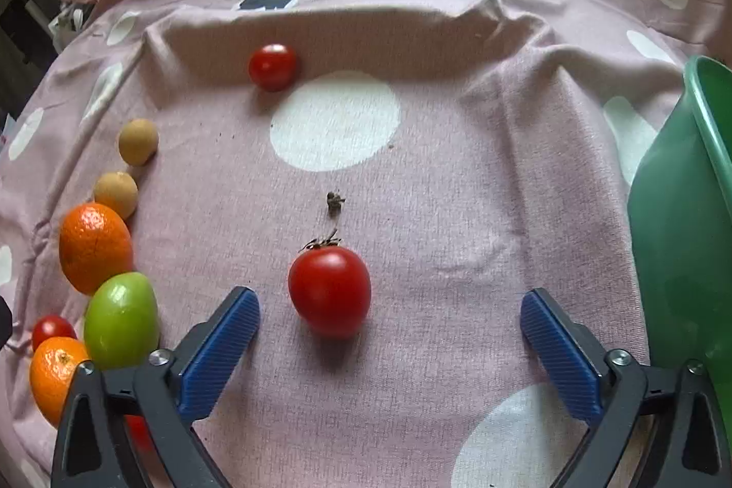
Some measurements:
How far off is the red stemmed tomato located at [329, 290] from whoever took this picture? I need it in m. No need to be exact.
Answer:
0.09 metres
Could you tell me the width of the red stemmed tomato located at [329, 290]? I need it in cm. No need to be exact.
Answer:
3 centimetres
